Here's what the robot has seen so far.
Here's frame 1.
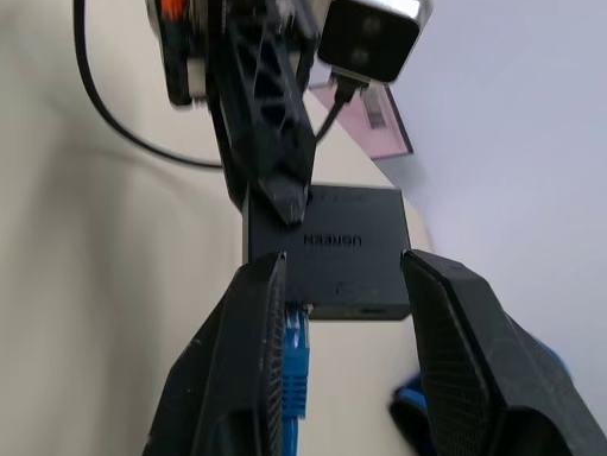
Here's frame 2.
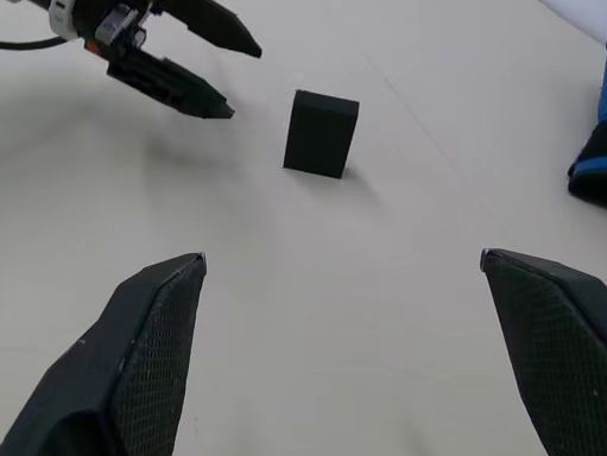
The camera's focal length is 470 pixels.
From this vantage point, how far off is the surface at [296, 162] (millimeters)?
327 millimeters.
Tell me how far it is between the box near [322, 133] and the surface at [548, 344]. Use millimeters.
248 millimeters.
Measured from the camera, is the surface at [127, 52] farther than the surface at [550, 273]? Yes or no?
Yes.
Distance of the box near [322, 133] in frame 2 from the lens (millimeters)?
310 millimeters.
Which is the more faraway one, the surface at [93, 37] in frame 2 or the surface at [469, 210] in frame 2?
The surface at [469, 210] in frame 2.
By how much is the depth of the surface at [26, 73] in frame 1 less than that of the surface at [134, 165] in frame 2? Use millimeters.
48 millimeters.
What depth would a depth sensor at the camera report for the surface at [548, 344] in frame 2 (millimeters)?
77 millimeters.
